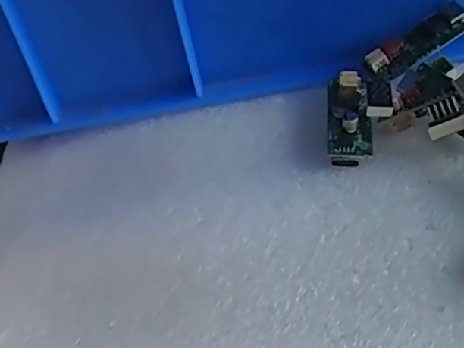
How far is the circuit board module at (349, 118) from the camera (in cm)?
18.9
